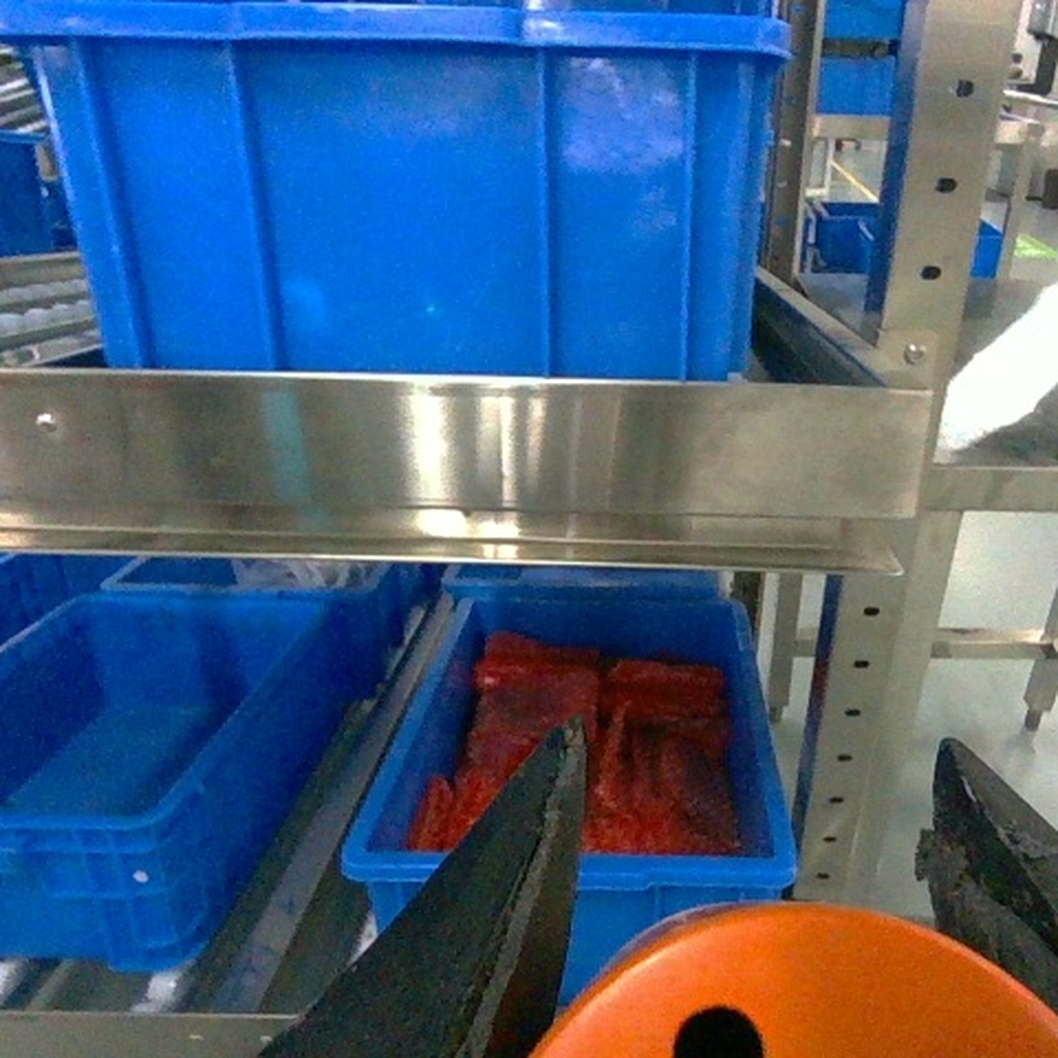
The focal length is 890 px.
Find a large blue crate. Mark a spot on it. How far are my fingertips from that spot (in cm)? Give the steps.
Where the fingertips would meet: pixel (726, 751), depth ≈ 10.1 cm
Large blue crate: pixel (452, 188), depth ≈ 39.6 cm
Forward = object depth - fingertip depth = 39.6 - 10.1 = 29.5 cm
Right of the fingertips ≈ -9.7 cm
Down from the fingertips ≈ -18.6 cm
Straight-line distance = sqrt(forward^2 + right^2 + down^2) = sqrt(29.5^2 + (-9.7)^2 + (-18.6)^2) = 36.2 cm
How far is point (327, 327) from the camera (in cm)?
42.7
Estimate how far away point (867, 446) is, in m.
0.431
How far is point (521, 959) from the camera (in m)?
0.074
